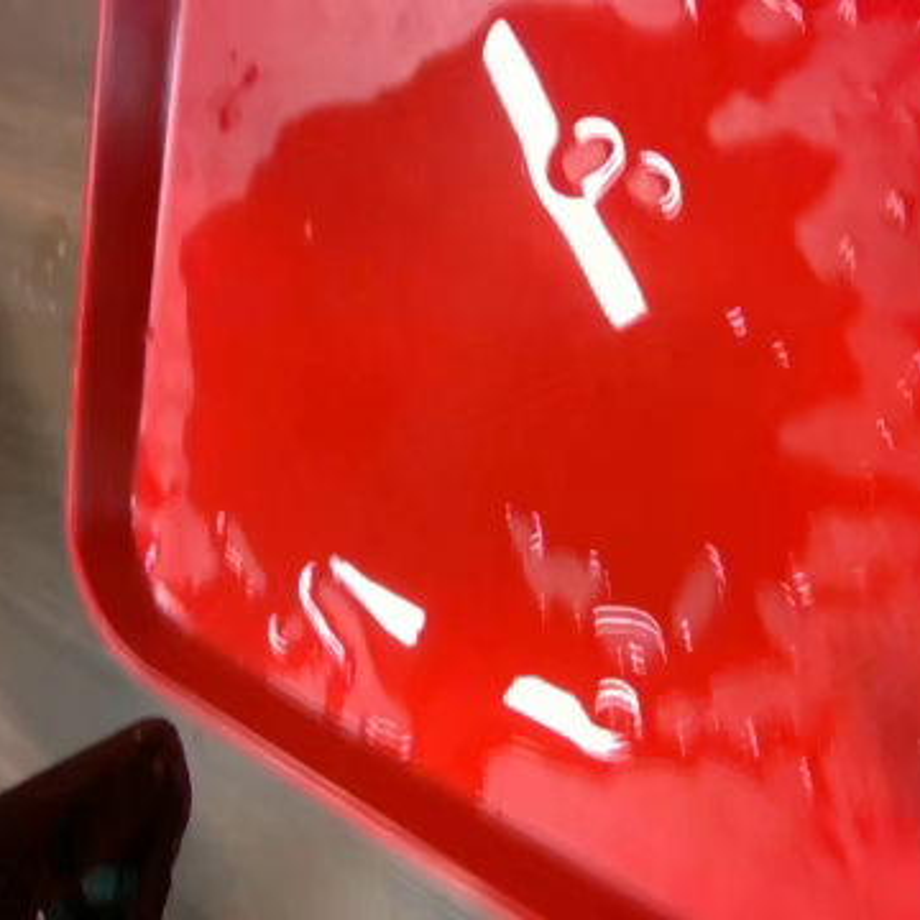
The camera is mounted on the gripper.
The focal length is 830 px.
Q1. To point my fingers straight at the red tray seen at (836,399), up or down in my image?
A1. Go up.

